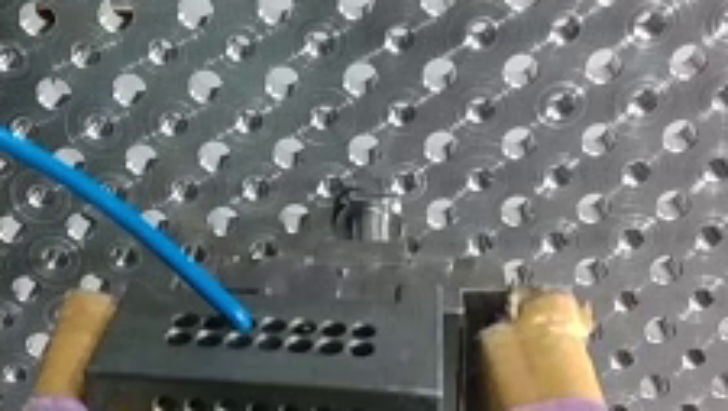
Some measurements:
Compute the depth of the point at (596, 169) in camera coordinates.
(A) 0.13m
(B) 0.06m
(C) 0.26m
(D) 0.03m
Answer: C
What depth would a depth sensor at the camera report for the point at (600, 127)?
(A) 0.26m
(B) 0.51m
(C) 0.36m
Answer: A
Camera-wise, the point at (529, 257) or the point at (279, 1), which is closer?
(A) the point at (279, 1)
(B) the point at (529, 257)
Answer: A
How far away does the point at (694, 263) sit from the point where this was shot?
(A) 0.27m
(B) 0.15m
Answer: A
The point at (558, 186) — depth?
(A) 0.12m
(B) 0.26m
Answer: B
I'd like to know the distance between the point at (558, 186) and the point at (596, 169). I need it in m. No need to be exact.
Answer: 0.01m
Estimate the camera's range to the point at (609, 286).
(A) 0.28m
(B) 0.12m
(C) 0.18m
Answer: A
